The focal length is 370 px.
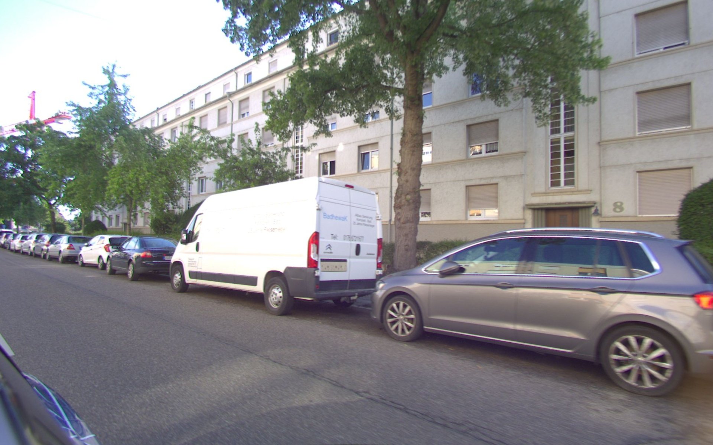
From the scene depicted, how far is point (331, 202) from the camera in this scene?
659 cm

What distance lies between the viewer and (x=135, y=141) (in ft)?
82.0

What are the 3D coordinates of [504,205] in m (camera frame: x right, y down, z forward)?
(7.14, -0.69, 17.18)

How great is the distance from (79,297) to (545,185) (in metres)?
17.0

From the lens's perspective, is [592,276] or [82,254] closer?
[592,276]

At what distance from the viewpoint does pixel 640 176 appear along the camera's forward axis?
46.2 ft

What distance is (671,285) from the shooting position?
11.2 ft

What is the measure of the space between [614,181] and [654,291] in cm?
1346

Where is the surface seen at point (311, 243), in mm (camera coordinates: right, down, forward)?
(-669, 362, 6171)

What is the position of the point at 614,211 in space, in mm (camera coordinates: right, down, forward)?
(10265, -380, 14443)

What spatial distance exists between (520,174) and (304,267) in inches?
544

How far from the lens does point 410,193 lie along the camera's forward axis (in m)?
10.9

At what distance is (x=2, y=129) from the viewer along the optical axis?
131 feet

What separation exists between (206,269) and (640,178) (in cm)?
1559

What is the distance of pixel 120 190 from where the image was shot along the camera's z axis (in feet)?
74.9

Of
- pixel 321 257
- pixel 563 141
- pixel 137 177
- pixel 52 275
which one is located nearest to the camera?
pixel 321 257

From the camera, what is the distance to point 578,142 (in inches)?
614

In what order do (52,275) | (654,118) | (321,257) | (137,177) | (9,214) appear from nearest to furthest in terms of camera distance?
(321,257), (52,275), (654,118), (137,177), (9,214)

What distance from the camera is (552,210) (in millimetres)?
16394

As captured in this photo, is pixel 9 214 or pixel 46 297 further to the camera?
pixel 9 214

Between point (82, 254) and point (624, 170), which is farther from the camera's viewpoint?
point (82, 254)

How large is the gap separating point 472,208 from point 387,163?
5802 mm

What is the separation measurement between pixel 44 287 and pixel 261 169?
9063mm
